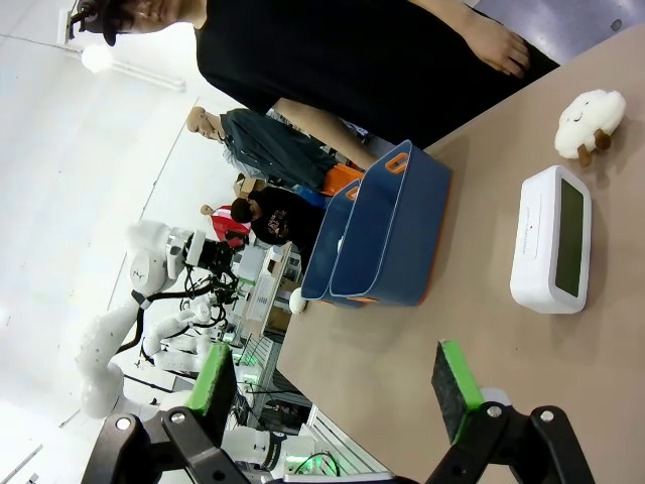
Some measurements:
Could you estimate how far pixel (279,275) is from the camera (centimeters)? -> 218.9
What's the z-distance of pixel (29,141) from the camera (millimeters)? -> 3545
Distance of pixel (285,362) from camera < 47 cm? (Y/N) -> N
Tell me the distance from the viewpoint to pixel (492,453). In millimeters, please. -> 77
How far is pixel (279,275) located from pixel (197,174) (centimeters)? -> 313.5
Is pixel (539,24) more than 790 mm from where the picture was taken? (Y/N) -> Y
